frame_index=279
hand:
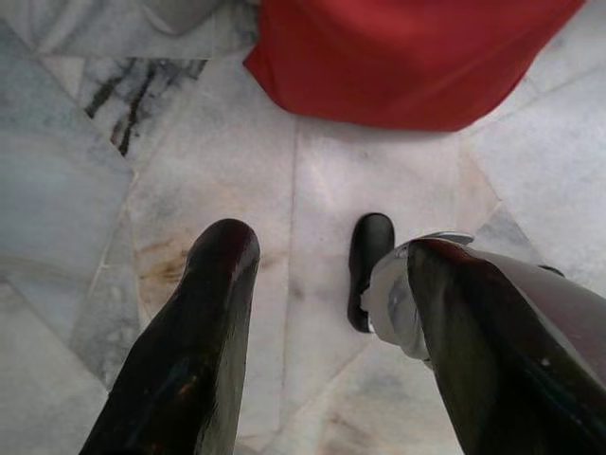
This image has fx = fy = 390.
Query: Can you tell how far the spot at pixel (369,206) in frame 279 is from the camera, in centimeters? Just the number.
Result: 62.7
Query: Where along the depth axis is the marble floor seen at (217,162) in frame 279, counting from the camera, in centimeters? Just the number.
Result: 62.3
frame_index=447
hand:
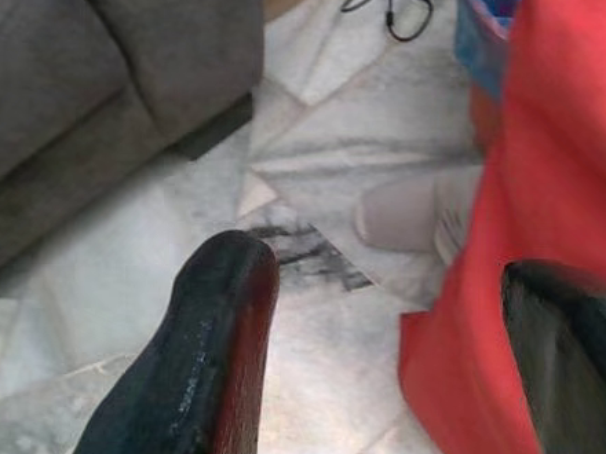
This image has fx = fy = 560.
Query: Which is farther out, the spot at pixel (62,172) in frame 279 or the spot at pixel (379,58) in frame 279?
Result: spot at pixel (62,172) in frame 279
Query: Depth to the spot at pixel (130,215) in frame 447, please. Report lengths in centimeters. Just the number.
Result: 84.3
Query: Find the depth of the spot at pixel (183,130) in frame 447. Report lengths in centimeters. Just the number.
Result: 77.5
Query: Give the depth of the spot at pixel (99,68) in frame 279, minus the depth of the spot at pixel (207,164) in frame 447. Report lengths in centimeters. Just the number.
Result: -25.0
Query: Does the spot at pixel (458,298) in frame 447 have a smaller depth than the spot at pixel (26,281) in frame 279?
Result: Yes
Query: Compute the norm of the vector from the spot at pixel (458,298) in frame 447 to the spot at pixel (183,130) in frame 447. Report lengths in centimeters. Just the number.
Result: 48.8
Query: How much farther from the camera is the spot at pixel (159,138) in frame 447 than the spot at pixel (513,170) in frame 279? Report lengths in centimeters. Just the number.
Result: 13.9
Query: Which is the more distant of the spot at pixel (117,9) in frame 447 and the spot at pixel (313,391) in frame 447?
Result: spot at pixel (313,391) in frame 447
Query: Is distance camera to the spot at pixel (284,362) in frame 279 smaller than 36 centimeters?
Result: No
